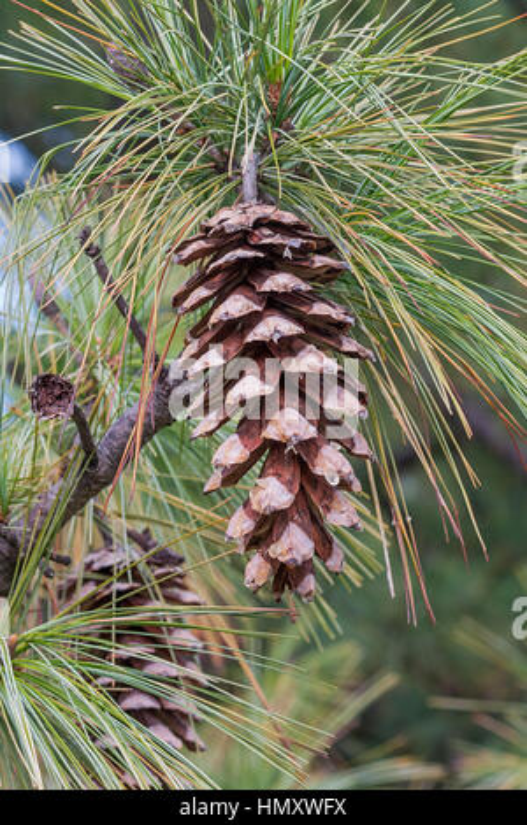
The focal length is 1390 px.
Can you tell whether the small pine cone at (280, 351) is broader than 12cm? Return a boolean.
false
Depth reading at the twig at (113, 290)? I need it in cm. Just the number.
49.5
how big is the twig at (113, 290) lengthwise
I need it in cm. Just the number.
5.8
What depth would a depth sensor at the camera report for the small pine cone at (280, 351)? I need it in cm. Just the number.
48.9
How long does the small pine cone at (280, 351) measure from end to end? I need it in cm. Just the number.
14.0
